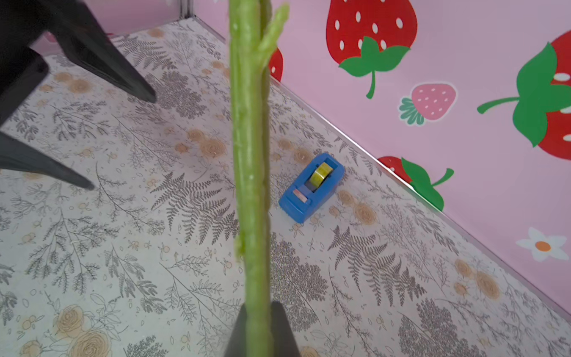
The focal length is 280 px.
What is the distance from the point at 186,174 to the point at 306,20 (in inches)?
15.19

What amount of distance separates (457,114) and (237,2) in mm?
541

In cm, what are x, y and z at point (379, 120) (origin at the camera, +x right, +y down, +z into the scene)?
(18.7, -11.2, 59.3)

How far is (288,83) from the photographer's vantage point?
0.691 metres

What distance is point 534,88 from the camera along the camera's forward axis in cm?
42.4

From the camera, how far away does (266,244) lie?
0.066 metres

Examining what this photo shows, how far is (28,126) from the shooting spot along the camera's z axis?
1.404 ft

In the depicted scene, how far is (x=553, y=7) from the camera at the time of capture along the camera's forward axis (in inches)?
14.68

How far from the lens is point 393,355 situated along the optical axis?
404 mm

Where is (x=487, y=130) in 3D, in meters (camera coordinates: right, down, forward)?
(0.322, -0.075, 0.485)

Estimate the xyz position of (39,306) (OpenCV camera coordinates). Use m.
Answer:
(-0.284, 0.137, 0.314)

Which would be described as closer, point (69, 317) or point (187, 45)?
point (69, 317)

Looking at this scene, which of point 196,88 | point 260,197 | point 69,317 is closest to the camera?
point 260,197

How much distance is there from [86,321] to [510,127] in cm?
63.3

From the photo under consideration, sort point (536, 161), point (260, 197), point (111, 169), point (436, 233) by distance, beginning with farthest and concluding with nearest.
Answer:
1. point (436, 233)
2. point (536, 161)
3. point (111, 169)
4. point (260, 197)

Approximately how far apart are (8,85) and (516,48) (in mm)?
557

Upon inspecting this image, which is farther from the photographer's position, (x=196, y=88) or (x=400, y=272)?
(x=196, y=88)

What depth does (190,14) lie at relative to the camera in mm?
772

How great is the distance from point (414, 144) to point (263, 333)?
22.48 inches

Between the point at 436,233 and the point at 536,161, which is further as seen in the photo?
the point at 436,233

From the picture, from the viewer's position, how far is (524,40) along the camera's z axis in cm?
40.5

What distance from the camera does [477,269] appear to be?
1.716 ft

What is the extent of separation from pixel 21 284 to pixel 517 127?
70.4 cm
